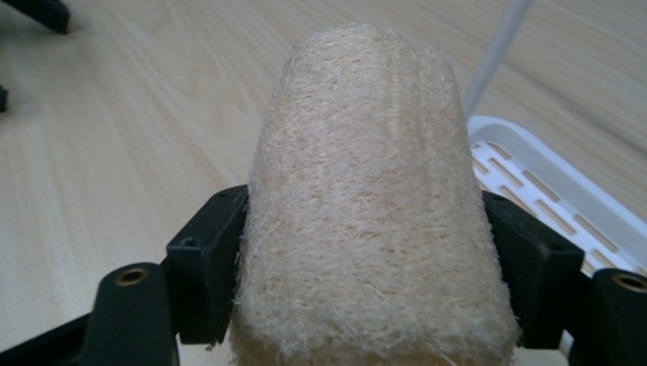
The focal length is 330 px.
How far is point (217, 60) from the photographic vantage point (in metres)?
0.232

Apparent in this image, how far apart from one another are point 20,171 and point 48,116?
0.138 feet

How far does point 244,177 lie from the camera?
0.179m

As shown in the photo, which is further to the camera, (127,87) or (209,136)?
(127,87)

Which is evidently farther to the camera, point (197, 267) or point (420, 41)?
point (420, 41)

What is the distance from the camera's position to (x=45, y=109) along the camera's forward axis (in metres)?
0.211

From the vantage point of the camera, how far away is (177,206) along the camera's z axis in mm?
170

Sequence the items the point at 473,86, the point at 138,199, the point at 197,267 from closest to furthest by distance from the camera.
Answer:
the point at 197,267 < the point at 473,86 < the point at 138,199

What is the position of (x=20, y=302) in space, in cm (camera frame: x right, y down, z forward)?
(-13.4, 5.3, 14.6)

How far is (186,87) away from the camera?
21.8 cm

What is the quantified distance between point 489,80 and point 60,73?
0.270m

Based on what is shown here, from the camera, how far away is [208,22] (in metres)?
0.257

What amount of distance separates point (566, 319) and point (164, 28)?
0.964 feet

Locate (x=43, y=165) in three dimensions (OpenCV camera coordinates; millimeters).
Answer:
(-158, -10, 187)

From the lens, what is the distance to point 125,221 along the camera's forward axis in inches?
6.55

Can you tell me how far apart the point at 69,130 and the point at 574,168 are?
284 mm

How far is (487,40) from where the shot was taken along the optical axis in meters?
0.240
